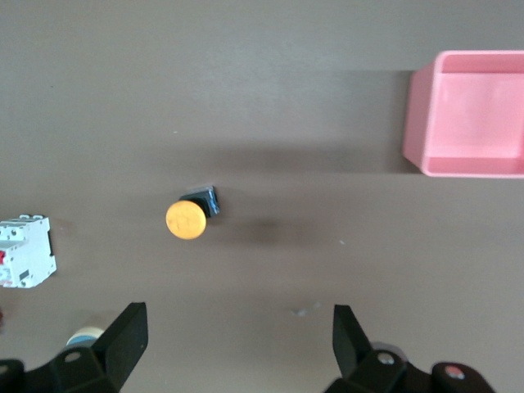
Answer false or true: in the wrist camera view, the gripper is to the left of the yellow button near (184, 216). false
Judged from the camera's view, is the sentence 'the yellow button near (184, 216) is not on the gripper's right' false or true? true
